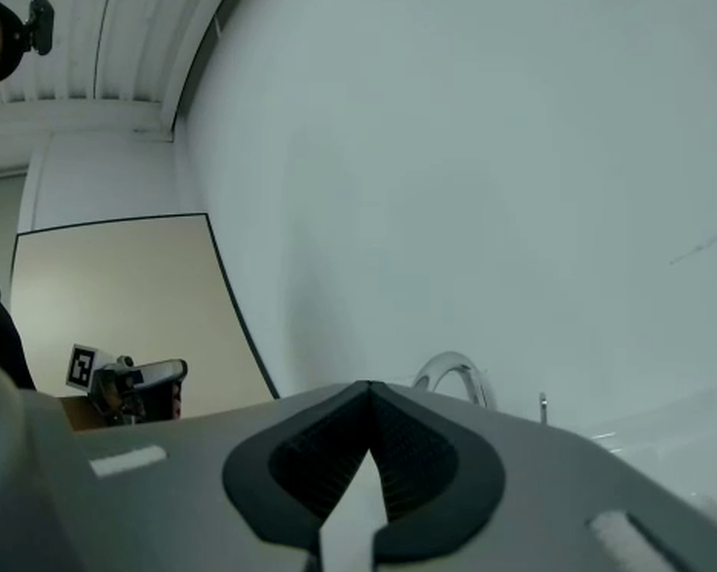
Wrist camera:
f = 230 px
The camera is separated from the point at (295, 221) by 56.8 cm.
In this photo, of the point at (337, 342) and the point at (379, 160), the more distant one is the point at (337, 342).
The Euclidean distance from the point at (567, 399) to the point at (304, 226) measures 61.9 cm.
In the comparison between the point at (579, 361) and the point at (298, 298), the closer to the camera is the point at (579, 361).
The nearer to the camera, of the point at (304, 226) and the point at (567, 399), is the point at (567, 399).
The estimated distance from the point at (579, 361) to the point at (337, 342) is 48.0 cm.
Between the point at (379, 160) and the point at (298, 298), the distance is 40.9 cm.
